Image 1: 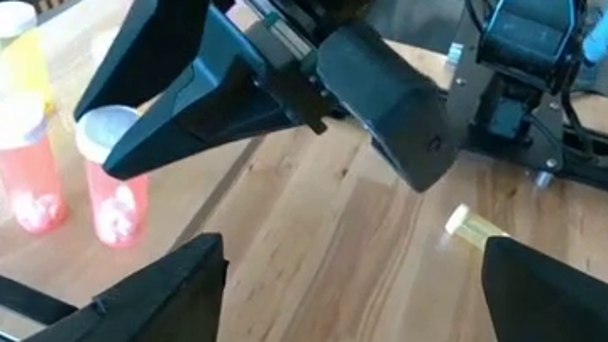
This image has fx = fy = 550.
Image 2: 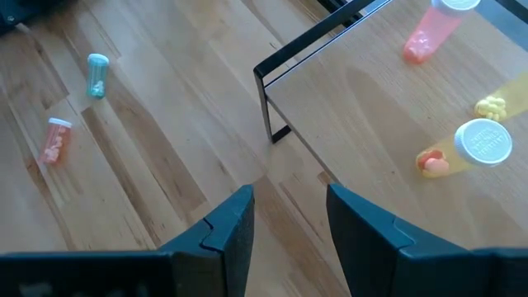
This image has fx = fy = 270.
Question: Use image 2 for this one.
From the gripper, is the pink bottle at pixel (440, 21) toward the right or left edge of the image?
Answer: Right

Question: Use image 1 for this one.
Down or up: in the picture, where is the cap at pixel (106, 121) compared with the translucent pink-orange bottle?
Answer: Up

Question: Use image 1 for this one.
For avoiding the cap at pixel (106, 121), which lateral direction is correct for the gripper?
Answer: Right

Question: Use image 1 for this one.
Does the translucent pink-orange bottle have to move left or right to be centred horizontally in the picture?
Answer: Right

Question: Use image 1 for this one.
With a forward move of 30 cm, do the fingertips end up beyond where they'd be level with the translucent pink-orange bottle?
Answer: Yes

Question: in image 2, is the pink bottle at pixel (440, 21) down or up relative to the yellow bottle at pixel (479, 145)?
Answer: Up

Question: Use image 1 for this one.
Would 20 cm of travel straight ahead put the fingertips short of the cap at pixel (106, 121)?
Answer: No

